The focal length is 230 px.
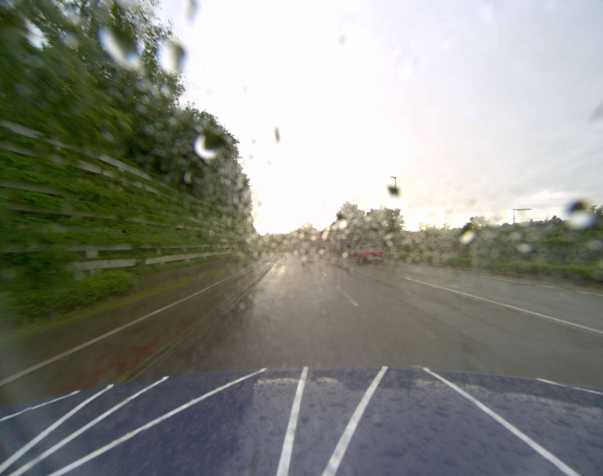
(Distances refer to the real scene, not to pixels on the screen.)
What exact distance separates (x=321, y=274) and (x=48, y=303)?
1034cm

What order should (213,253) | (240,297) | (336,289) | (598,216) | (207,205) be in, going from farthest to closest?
(598,216) → (207,205) → (213,253) → (336,289) → (240,297)

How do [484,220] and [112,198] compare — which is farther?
[484,220]

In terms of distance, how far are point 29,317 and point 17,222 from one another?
3.27 meters

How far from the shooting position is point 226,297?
7.45m

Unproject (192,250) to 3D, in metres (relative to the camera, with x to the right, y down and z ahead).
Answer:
(-6.19, 0.77, 13.50)

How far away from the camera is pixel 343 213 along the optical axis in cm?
4172

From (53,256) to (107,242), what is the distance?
161cm

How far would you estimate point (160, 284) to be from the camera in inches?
368

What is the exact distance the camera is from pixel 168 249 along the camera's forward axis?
35.3ft

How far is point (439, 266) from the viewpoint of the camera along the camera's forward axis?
589 inches

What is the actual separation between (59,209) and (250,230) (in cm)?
3099

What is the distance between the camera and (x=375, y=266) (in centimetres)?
1649

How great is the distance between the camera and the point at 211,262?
605 inches

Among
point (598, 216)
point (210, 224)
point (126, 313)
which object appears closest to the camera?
point (126, 313)

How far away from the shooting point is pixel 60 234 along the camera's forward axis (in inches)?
274

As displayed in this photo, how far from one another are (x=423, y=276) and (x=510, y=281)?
10.5 ft

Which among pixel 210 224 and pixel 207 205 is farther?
pixel 207 205

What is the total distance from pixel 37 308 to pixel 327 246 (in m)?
47.4

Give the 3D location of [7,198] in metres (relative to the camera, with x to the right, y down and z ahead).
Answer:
(-7.31, -0.97, 6.07)

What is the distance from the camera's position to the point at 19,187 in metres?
6.42

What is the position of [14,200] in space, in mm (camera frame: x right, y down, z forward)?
(-7231, -937, 6160)

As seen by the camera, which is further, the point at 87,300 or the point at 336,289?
the point at 336,289
